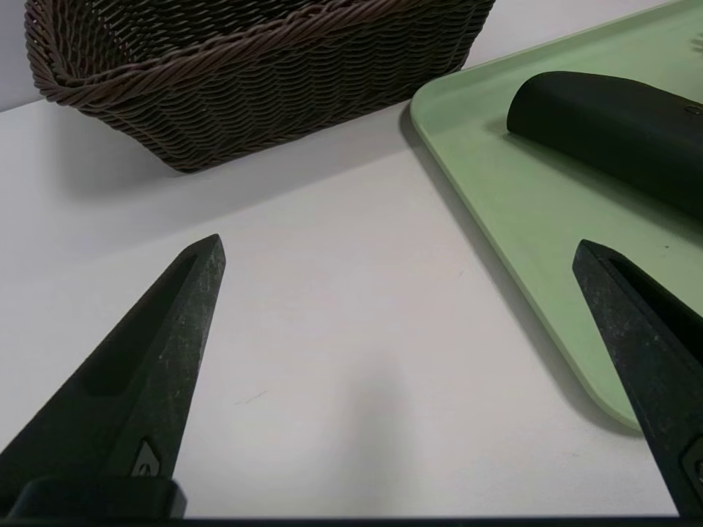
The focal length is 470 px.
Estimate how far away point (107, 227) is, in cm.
32.1
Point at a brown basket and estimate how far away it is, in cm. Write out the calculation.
Location: (244, 81)
Edges: (35, 86), (420, 86)
Apparent span = 420 - 35 = 385 px
Physical span ~ 23.8 cm
Depth = focal length * physical span / apparent span = 470 * 23.8 / 385 = 29.1 cm
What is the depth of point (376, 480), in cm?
21.1
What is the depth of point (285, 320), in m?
0.263
